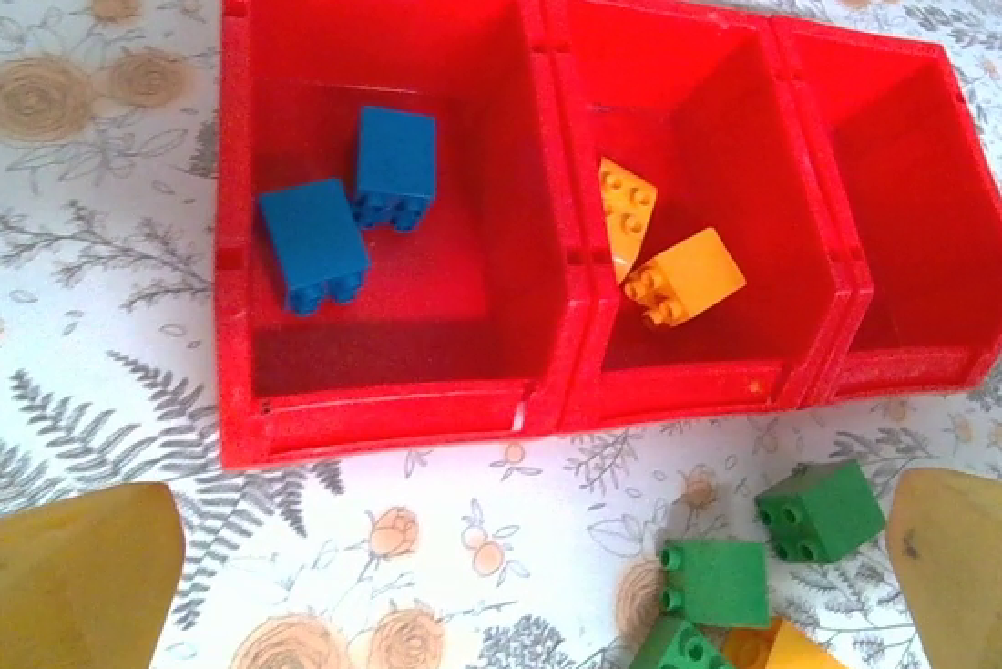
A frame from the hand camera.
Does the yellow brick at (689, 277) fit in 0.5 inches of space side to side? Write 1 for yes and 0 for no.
0
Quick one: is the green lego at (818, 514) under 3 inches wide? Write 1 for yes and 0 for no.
1
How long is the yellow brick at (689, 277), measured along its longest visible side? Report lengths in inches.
1.8
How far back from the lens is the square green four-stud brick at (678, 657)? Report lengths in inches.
10.7
